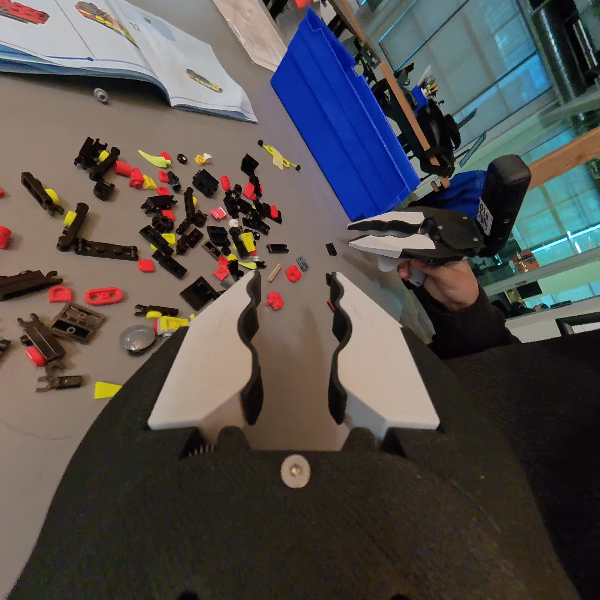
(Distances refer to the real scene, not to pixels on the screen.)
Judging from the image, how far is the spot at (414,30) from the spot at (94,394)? It comes to 7425 mm.
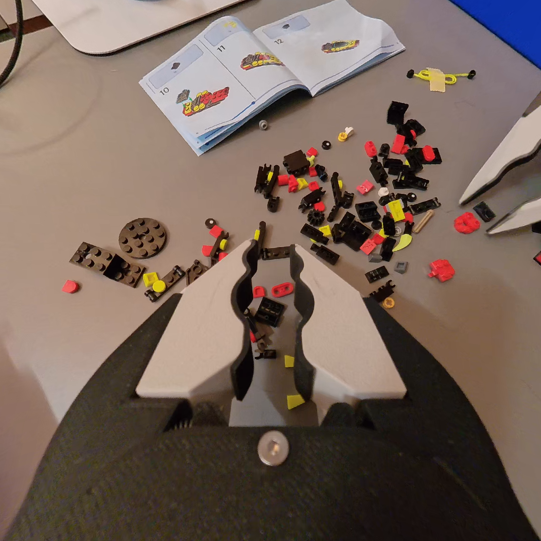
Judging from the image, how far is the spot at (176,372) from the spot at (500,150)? It comes to 252 mm.
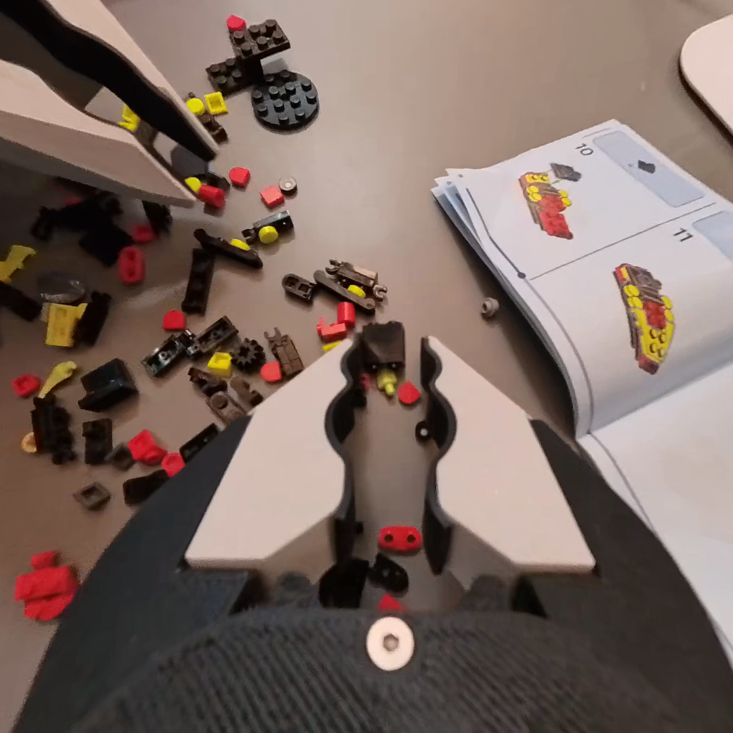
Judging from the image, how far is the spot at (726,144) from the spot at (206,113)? It comes to 254 mm.
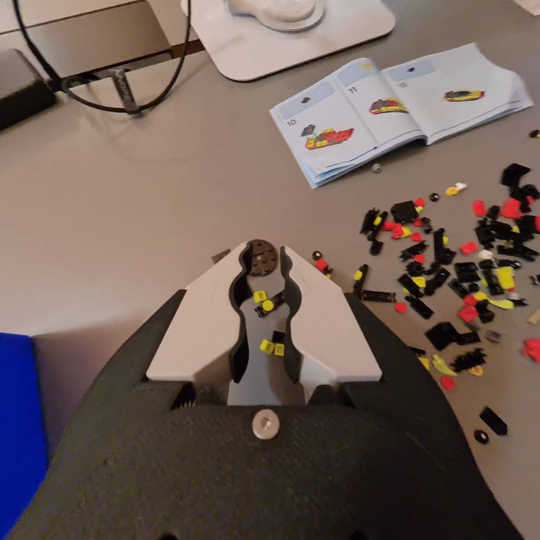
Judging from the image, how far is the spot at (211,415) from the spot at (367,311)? It comes to 63 mm.
